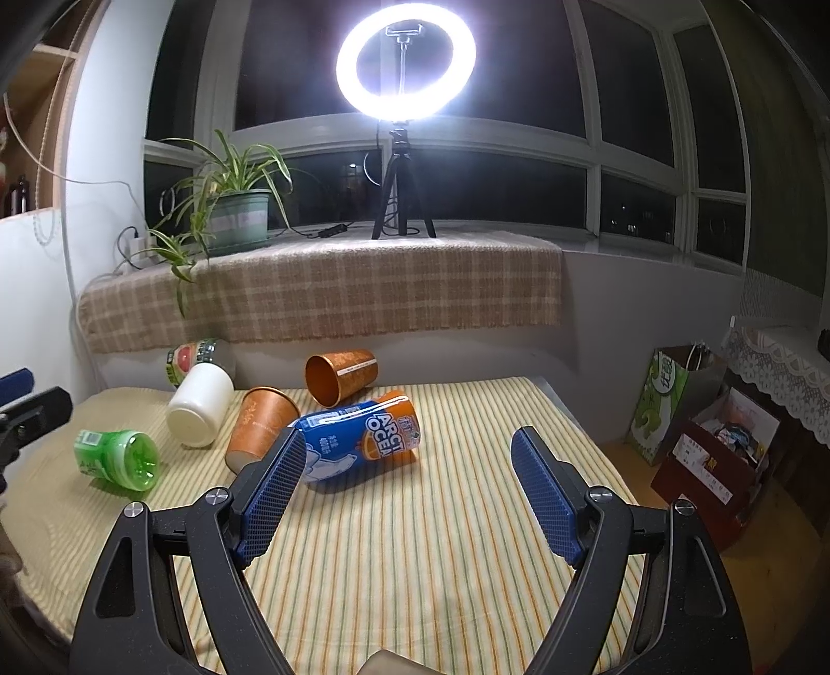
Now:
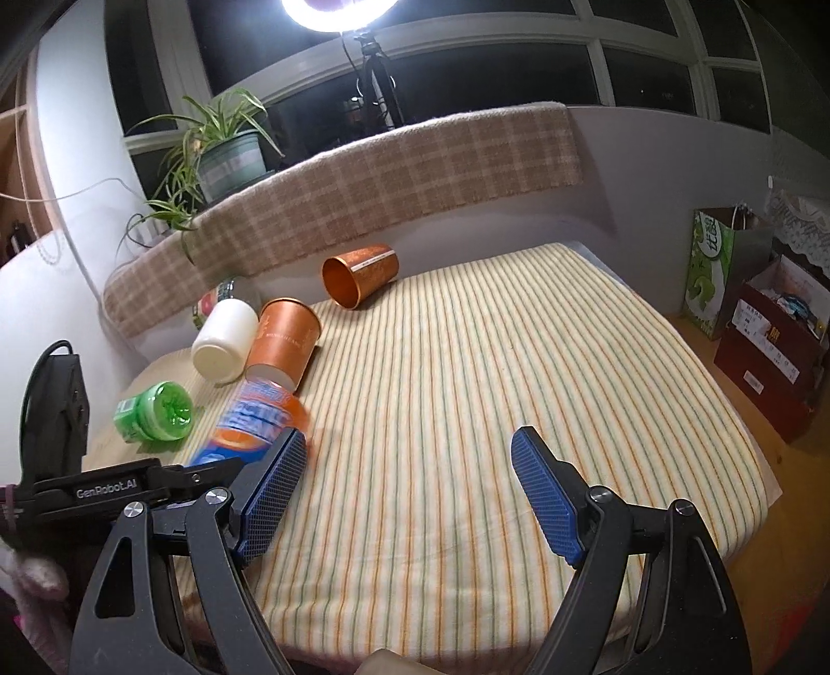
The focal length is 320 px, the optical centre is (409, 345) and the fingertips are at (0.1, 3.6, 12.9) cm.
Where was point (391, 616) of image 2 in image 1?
out of view
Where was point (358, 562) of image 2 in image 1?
[335, 645]
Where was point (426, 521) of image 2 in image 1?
[397, 617]
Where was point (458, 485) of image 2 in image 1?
[424, 590]
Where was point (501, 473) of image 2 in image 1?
[462, 584]
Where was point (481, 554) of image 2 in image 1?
[444, 646]
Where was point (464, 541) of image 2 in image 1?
[429, 635]
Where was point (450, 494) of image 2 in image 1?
[417, 597]
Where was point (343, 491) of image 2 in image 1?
[320, 585]
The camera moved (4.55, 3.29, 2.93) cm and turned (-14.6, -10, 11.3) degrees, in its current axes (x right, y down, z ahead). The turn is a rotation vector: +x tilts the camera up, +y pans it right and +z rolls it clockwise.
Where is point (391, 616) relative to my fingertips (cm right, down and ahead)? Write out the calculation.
In image 1: out of view, so can't triangulate
Depth ≈ 12.4 cm
Right of the camera ≈ -0.9 cm
Down from the camera ≈ 14.4 cm
From the fingertips = (right, down, depth) − fingertips = (-0.9, 14.4, 12.4) − (0.1, 3.6, 12.9) = (-1.0, 10.8, -0.5) cm
Between the fingers? no
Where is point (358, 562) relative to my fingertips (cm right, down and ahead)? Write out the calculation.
In image 1: (335, 645)
Lens distortion: large, but it mostly cancels out here
Corrected for the turn = (335, 645) rotated by (14.6, 10, -11.3) degrees = (442, 519)
Parallax in x = 442 − 358 = 84 px
Pixels from centre = 442 − 409 = 33 px
Depth = (focal length × move right − pixels from centre × move ahead) ÷ parallax = (320 × 4.55 − 33 × 2.93) ÷ 84 = (1456 − 96.69) ÷ 84 = 1359.31 ÷ 84 = 16.2 cm
Right of the camera ≈ -3.1 cm
Down from the camera ≈ 13.3 cm
From the fingertips = (right, down, depth) − fingertips = (-3.1, 13.3, 16.2) − (0.1, 3.6, 12.9) = (-3.2, 9.7, 3.3) cm
Between the fingers? no
